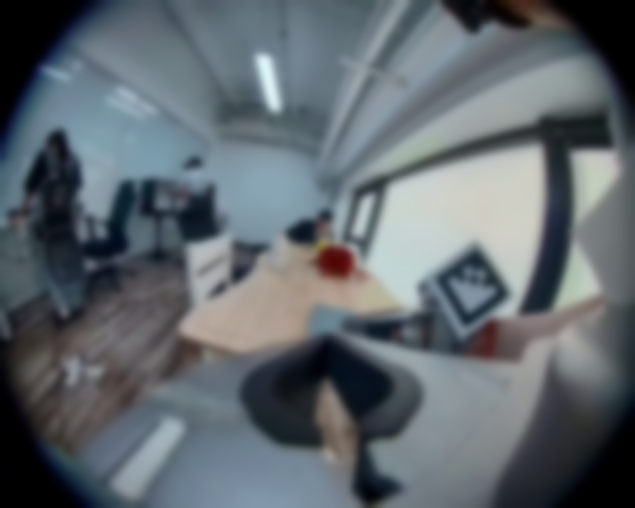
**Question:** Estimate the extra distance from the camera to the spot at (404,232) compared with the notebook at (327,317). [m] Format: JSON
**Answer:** {"answer_m": 0.88}

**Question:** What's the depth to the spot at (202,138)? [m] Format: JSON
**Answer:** {"answer_m": 2.28}

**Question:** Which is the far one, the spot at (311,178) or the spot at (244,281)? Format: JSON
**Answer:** {"answer": "spot at (311,178)"}

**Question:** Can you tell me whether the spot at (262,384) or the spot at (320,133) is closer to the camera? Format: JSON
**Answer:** {"answer": "spot at (262,384)"}

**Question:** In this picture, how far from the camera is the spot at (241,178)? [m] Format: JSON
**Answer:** {"answer_m": 3.18}

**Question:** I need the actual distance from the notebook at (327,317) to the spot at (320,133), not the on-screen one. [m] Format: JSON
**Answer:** {"answer_m": 3.82}

